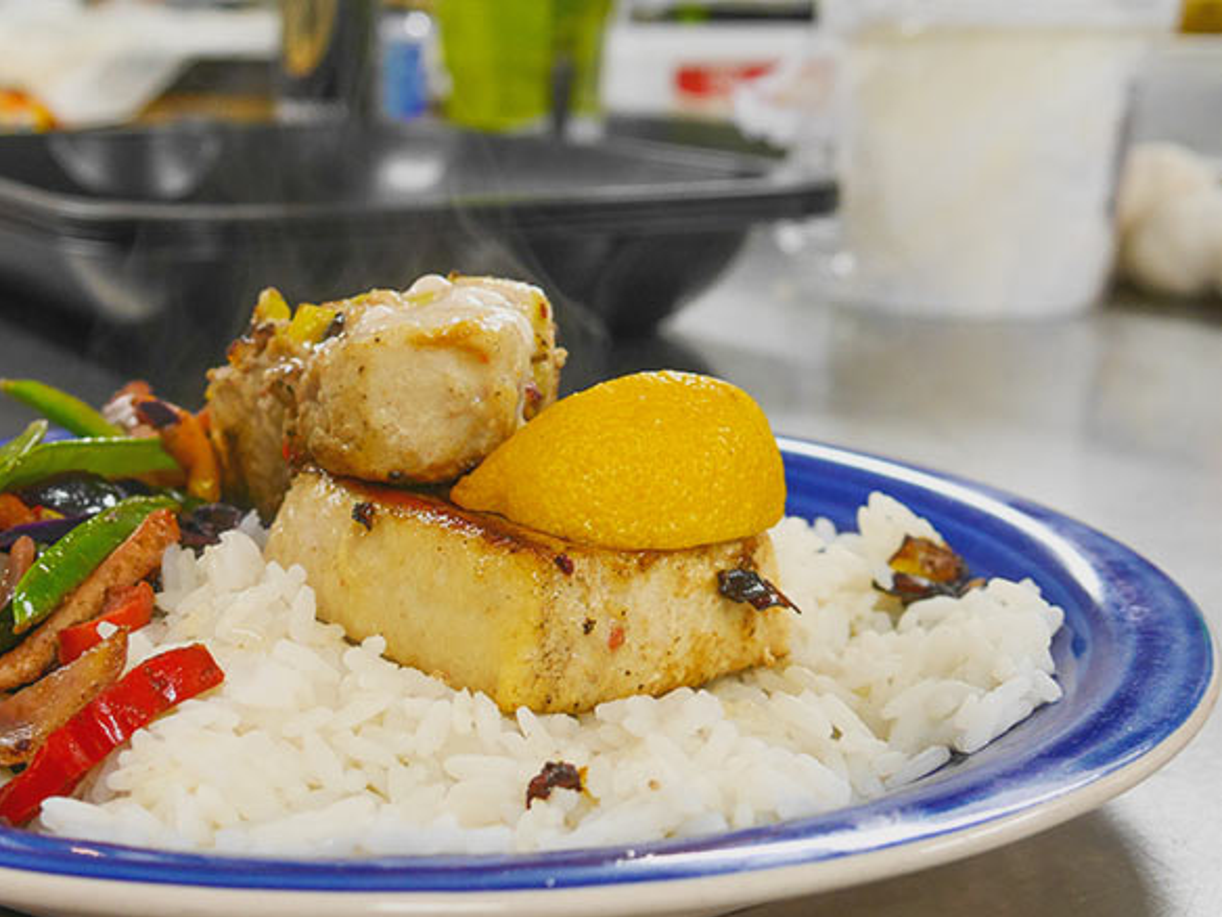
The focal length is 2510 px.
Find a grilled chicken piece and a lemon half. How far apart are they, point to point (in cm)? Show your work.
Grilled chicken piece: pixel (519, 599), depth: about 37.8 cm
Lemon half: pixel (637, 467), depth: about 38.3 cm
Gap in the image plane: about 2.7 cm
Depth gap = 38.3 - 37.8 = 0.5 cm
Straight-line distance = sqrt(gap in the image plane^2 + depth gap^2) = sqrt(2.7^2 + 0.5^2) = 2.7 cm
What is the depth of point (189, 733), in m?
0.37
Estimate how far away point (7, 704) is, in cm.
39.2
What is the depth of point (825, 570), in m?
0.43
